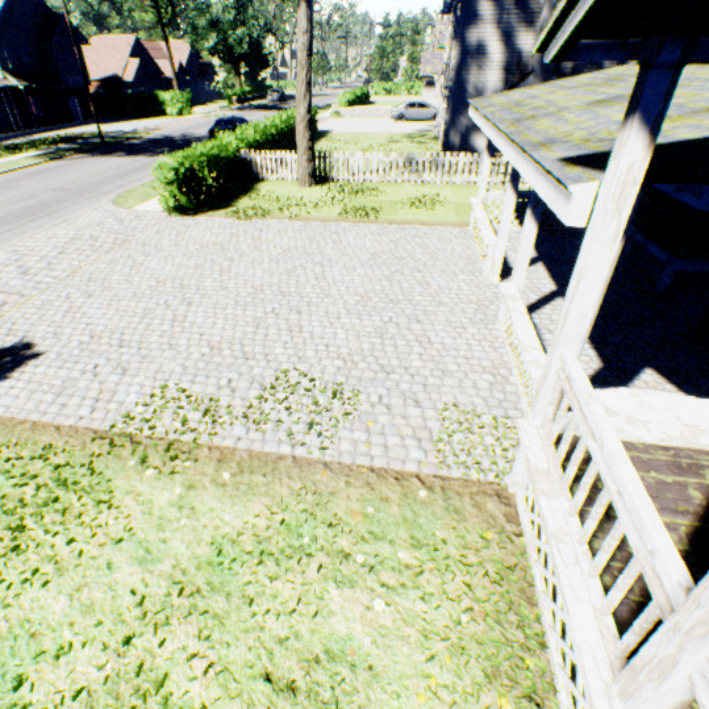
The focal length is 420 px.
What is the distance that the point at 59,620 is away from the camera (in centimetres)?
393

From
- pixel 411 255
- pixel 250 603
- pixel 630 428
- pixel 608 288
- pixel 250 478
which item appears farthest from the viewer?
pixel 411 255

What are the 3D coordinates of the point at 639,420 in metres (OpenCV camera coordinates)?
(3.09, 0.70, 4.83)

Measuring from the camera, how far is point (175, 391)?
6.68 metres

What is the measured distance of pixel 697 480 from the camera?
429 centimetres

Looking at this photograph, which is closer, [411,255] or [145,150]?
[411,255]

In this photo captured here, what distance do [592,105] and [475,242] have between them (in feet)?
17.5

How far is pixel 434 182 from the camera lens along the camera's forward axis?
18570 mm

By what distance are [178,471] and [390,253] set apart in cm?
833

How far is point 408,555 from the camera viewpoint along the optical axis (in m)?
4.61

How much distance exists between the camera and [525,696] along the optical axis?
3.63 metres

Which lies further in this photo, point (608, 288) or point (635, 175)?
point (608, 288)

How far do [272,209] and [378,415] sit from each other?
11.1m

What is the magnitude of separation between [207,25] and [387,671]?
7385 centimetres

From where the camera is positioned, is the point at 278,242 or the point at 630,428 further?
the point at 278,242

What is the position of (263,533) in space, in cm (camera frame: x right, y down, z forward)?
(-103, 200, 474)

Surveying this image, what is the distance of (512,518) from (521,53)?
909 inches

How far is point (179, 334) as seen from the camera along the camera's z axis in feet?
26.5

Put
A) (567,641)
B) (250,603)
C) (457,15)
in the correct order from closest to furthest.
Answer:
(567,641)
(250,603)
(457,15)

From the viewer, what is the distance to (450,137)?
74.1ft

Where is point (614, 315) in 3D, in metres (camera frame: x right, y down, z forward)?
(5.29, -0.83, 8.96)

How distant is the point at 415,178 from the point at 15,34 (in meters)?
40.1

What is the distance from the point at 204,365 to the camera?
7.28 m
